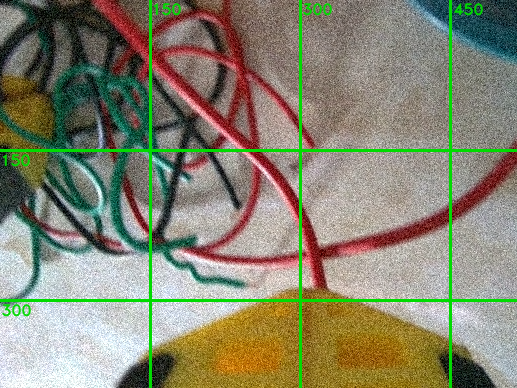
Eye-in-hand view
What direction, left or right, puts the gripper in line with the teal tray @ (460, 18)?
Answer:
right
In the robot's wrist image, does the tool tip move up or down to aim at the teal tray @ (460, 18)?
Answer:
up
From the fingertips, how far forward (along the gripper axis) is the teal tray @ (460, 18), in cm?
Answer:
about 1.7 centimetres
